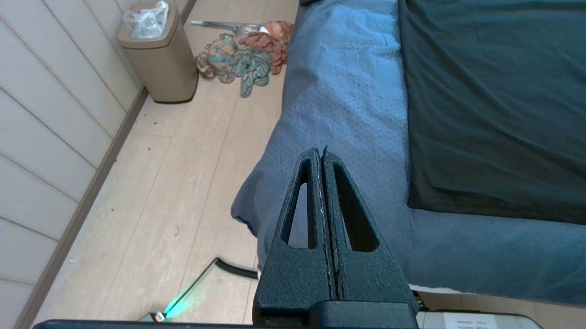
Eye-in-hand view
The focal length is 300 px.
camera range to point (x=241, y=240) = 106 centimeters
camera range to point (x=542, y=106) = 40 centimeters
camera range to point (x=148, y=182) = 117 centimeters
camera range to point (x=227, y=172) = 118 centimeters
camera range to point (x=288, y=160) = 41 centimeters
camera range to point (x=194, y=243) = 105 centimeters
